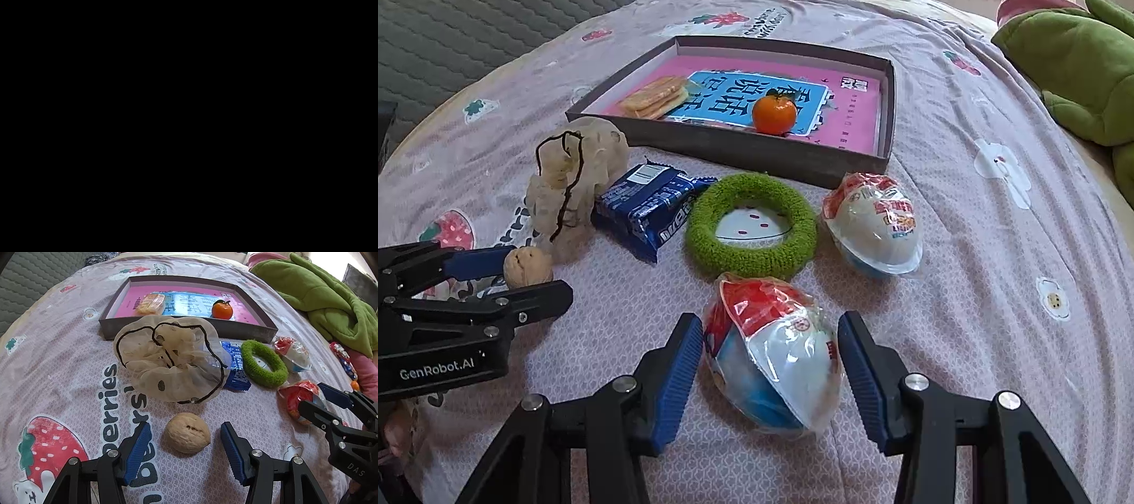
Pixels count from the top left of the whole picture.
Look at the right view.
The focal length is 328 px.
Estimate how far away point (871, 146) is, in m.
0.263
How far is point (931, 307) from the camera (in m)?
0.163
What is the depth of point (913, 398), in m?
0.070
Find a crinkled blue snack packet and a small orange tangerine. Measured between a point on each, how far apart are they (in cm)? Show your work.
Crinkled blue snack packet: pixel (649, 210), depth ≈ 17.2 cm
Small orange tangerine: pixel (773, 115), depth ≈ 25.6 cm
Gap in the image plane ≈ 10.9 cm
Depth gap = 25.6 - 17.2 = 8.4 cm
Distance = √(gap in the image plane² + depth gap²) = √(10.9² + 8.4²) = 13.8 cm
